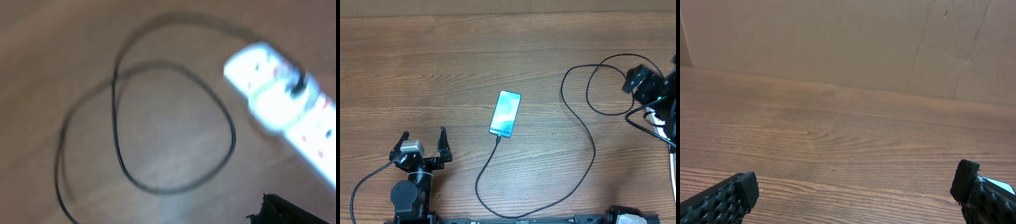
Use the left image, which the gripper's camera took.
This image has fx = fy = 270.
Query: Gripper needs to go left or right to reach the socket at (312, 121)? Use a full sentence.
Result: Aligning the TCP with the socket at (312, 121) requires a shift to the right.
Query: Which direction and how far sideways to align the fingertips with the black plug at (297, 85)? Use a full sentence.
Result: Centering the tool tip on the black plug at (297, 85) calls for a sideways translation of 7.1 inches right.
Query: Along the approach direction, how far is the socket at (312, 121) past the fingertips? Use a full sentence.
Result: For the fingertips to be even with the socket at (312, 121), the arm must advance 8.0 inches.
